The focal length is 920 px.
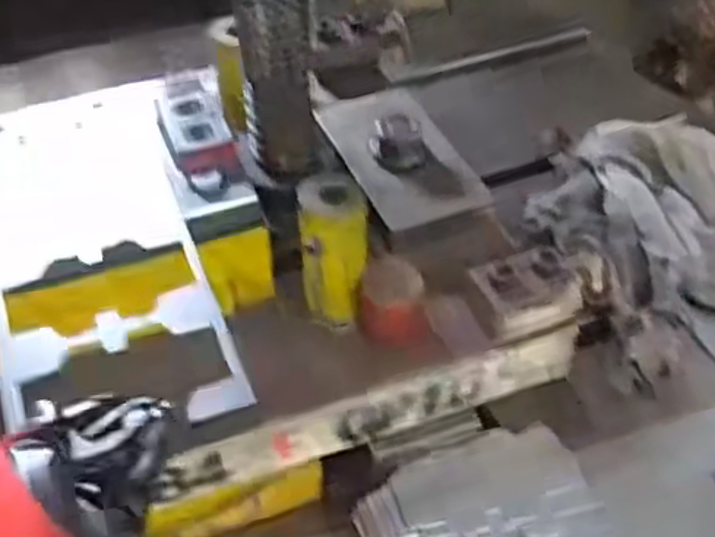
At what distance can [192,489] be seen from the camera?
553mm

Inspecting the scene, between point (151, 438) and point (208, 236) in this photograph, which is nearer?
point (151, 438)

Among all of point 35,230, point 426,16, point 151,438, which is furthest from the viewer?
point 426,16

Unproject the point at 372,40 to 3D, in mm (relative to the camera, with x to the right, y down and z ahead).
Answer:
(12, -201, 807)

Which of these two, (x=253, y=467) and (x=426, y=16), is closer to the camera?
(x=253, y=467)

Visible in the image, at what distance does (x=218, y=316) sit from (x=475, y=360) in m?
0.18

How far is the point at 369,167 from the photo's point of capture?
0.67 metres

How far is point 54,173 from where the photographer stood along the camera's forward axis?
0.58m

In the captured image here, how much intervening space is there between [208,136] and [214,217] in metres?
0.07

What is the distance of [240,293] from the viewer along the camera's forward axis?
23.36 inches

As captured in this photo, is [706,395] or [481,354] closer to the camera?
[481,354]

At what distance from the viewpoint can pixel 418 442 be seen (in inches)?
23.45

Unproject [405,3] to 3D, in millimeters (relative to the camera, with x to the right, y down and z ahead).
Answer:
(57, -317, 1097)

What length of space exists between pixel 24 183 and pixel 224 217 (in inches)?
5.29

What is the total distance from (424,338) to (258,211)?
0.435 feet

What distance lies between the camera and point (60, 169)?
58.1cm

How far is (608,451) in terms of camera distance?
0.69 meters

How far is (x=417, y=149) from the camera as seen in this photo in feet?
2.20

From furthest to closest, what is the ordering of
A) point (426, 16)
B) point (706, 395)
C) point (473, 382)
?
point (426, 16)
point (706, 395)
point (473, 382)

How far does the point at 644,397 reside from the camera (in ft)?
2.36

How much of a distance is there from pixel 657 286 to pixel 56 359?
1.700ft

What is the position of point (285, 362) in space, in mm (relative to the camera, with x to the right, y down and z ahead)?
(-46, 59, 578)

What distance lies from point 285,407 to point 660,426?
31.1cm
